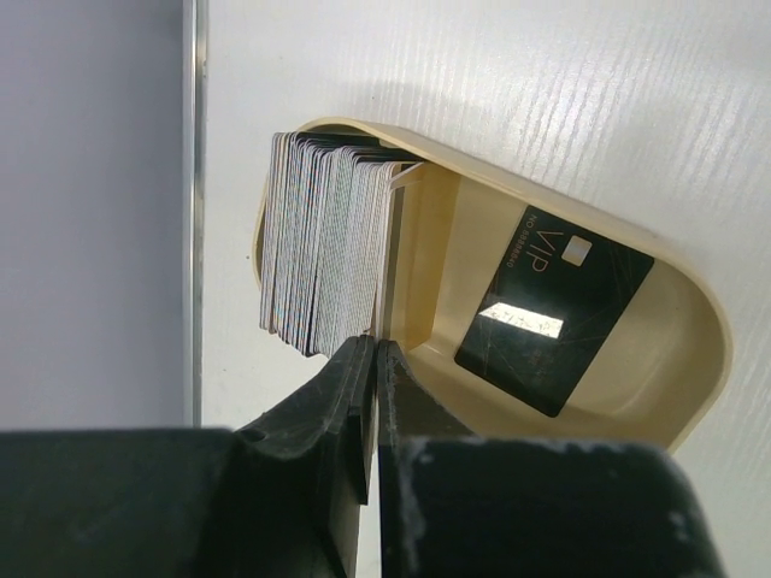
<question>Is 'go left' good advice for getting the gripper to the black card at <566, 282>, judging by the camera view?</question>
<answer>No.</answer>
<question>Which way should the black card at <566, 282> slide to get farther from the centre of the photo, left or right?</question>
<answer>Right.</answer>
